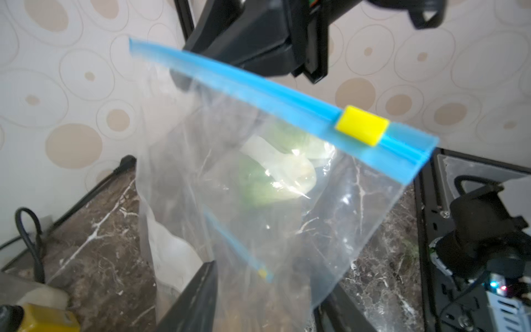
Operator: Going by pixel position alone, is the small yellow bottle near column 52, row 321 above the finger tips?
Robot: no
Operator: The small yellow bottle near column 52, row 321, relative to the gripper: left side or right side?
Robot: left
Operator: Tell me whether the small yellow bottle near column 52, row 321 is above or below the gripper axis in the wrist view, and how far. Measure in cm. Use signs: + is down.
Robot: 20.9
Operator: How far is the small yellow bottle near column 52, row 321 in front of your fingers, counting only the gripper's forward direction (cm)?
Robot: 7.6
